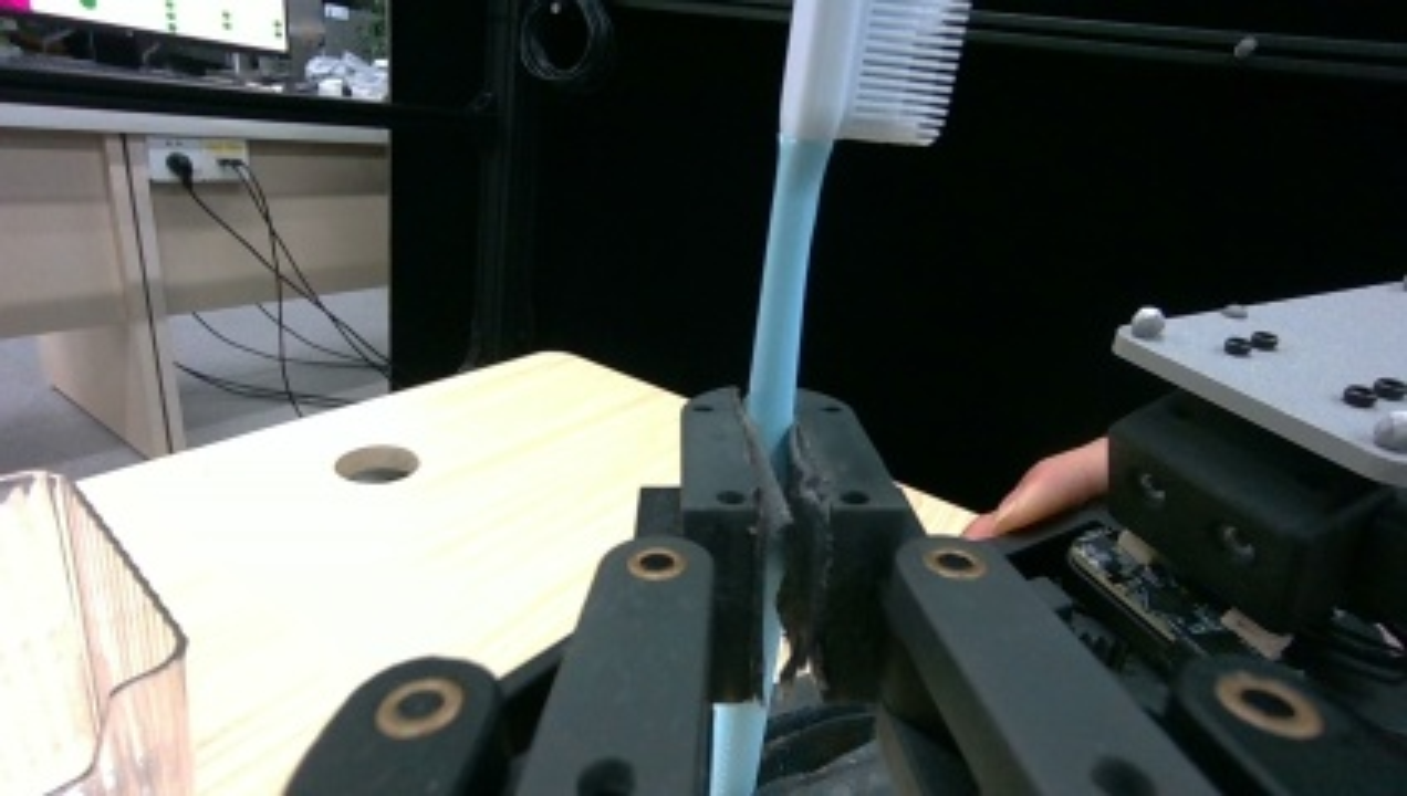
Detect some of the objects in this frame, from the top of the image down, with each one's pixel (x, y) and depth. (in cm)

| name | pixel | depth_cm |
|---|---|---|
| white power outlet | [207, 160] | 131.4 |
| office desk | [97, 253] | 127.7 |
| office desk | [472, 515] | 41.4 |
| clear plastic container | [91, 658] | 21.8 |

